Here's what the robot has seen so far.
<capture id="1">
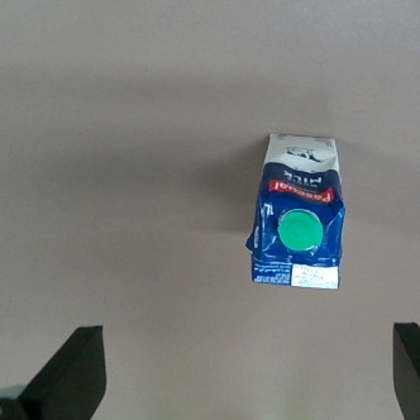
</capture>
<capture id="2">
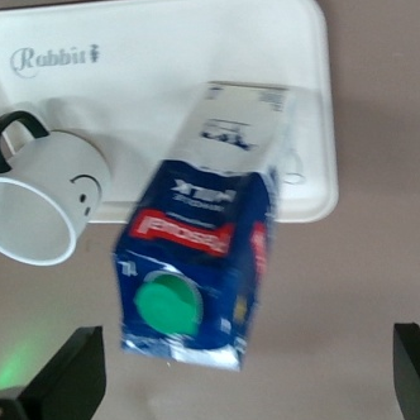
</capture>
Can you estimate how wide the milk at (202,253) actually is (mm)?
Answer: 85
